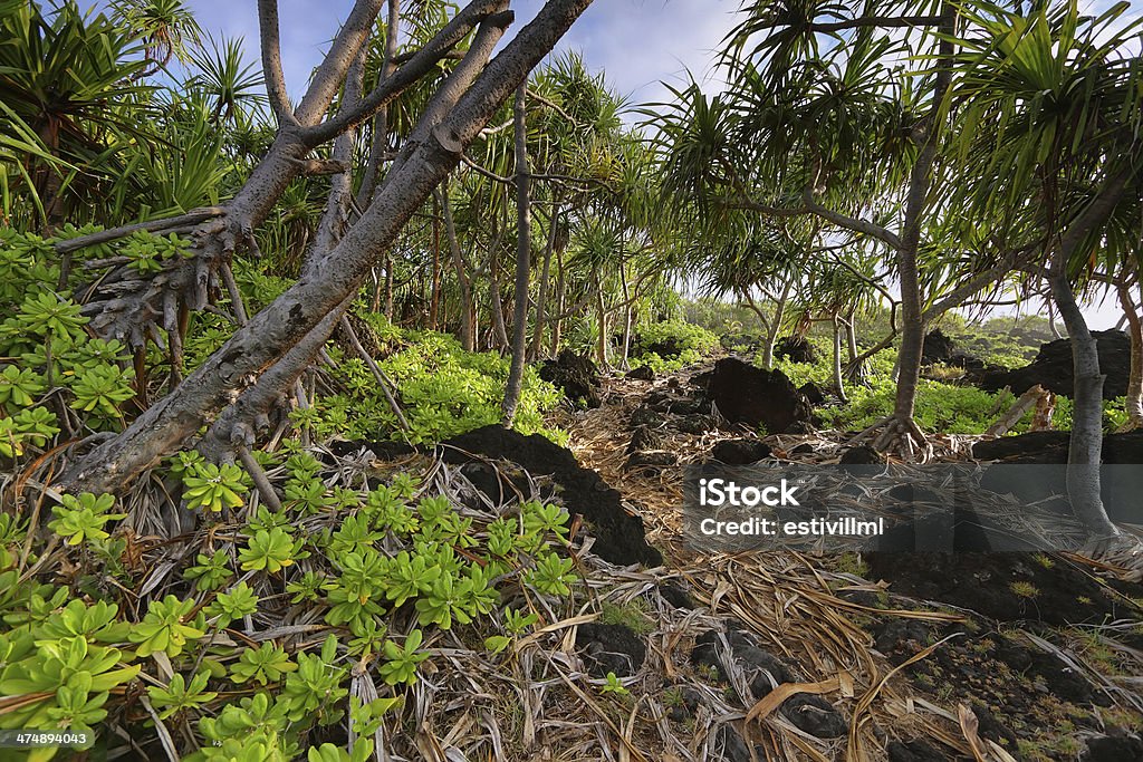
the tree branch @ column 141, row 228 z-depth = 2.64 m
